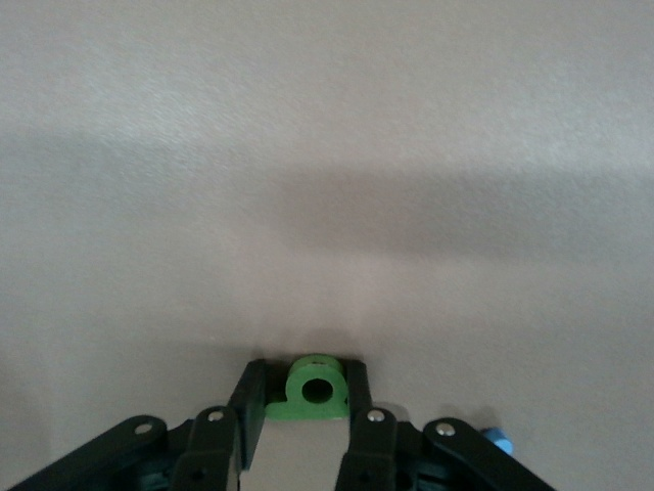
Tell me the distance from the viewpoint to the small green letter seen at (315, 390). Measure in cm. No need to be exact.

Approximately 16 centimeters.

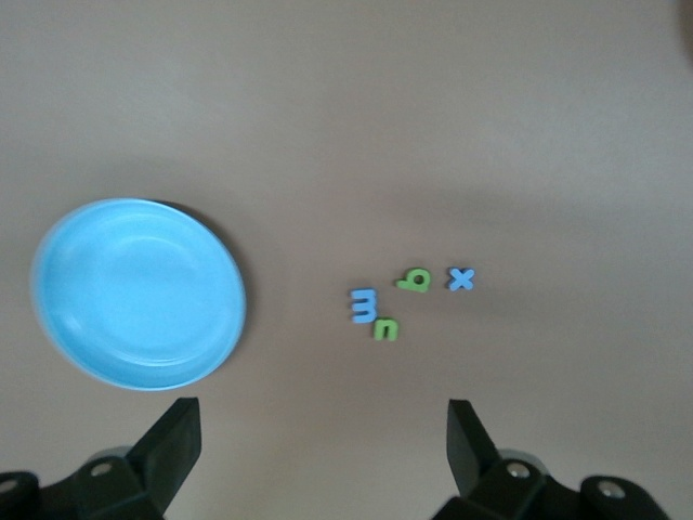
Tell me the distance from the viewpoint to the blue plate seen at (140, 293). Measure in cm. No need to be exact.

Approximately 43 centimeters.

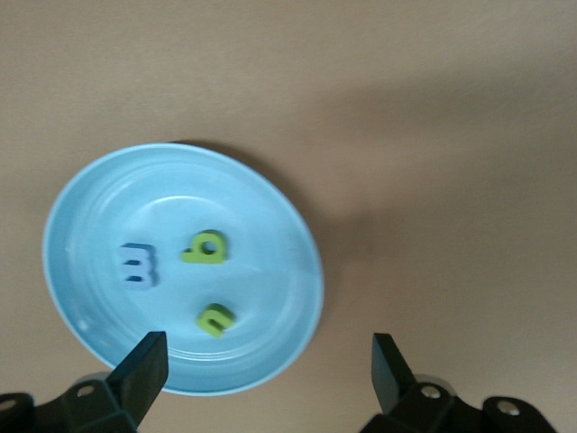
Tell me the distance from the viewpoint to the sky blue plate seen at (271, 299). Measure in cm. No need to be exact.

Approximately 27 centimeters.

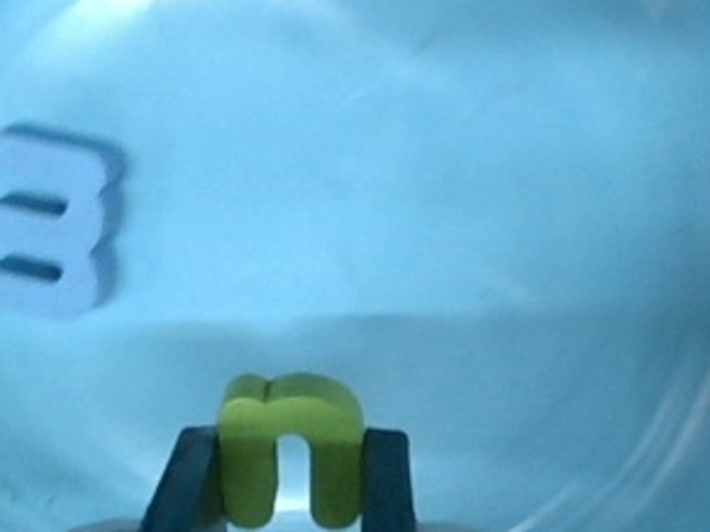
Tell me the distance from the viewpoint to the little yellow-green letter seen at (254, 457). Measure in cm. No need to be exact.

Approximately 16 centimeters.

